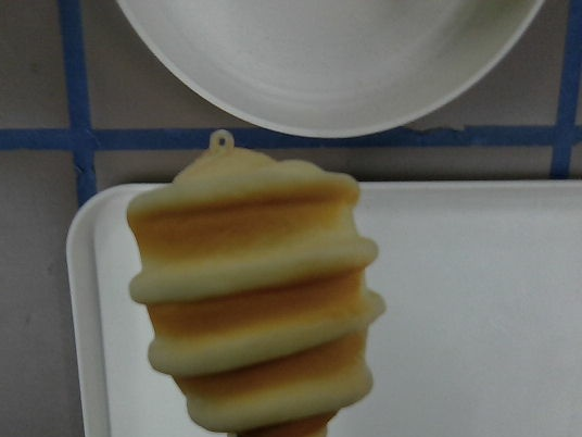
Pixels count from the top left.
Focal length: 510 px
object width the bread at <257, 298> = 7.1 cm.
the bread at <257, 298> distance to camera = 11.3 cm.
